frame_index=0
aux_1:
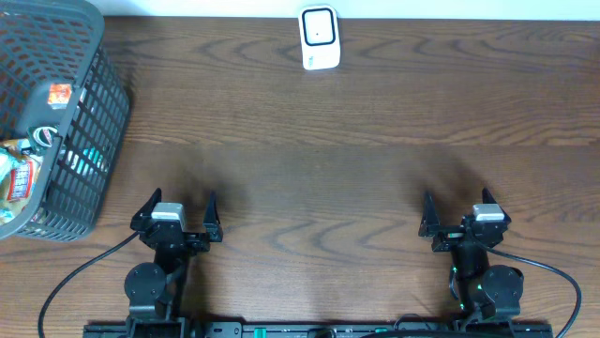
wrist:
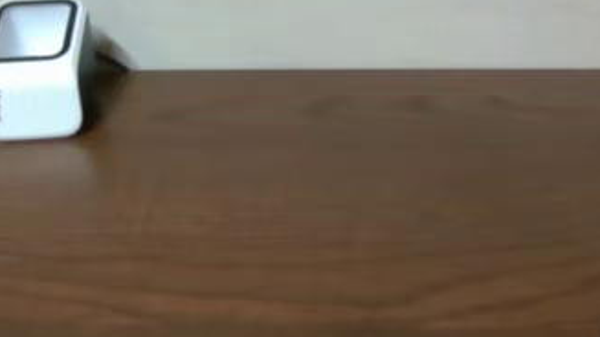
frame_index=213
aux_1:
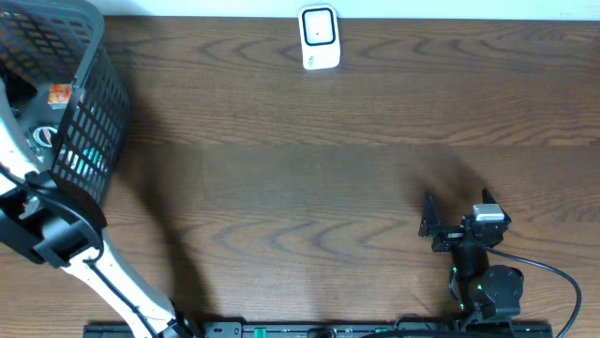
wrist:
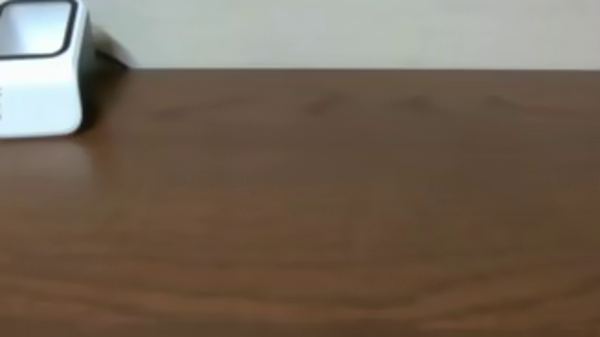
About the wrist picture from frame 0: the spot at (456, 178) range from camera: 17.2 in.
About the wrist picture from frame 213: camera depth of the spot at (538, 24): 22.8 in.
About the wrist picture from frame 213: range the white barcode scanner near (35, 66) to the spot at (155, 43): 6.2 in.
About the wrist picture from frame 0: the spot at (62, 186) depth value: 17.0 in.
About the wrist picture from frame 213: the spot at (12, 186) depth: 17.0 in.
